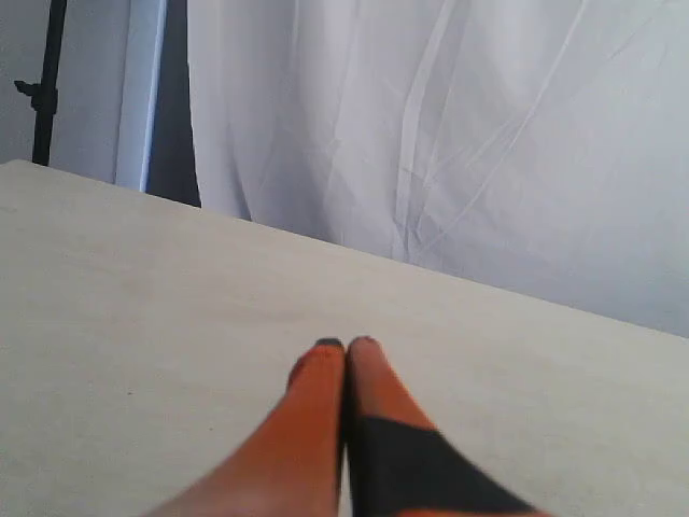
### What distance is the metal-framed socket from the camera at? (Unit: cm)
Not found.

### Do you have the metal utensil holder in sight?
No.

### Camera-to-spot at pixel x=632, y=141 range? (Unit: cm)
77.6 cm.

